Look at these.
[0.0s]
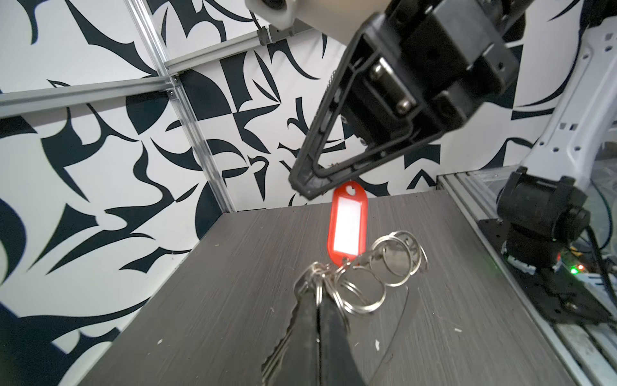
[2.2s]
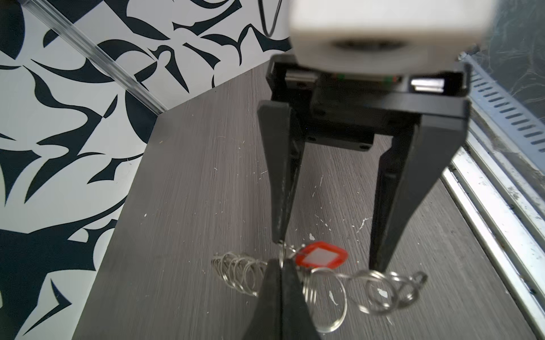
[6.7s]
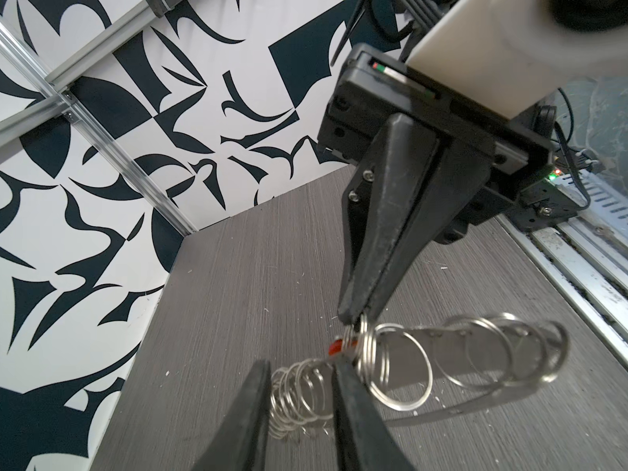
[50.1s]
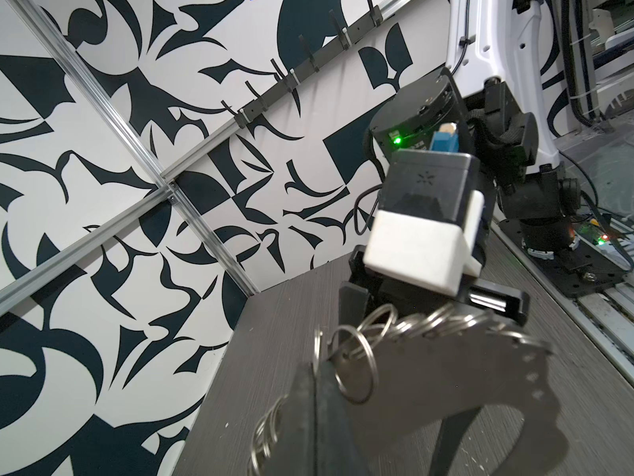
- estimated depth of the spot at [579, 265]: 38.6 centimetres
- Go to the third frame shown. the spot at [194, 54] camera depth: 54.6 centimetres
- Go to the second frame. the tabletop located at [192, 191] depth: 44.4 centimetres
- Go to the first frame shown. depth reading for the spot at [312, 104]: 61.2 centimetres
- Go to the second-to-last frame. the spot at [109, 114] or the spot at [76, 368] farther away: The spot at [109, 114]
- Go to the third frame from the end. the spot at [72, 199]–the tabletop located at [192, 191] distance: 30.6 centimetres
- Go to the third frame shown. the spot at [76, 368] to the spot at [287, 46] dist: 72.4 centimetres
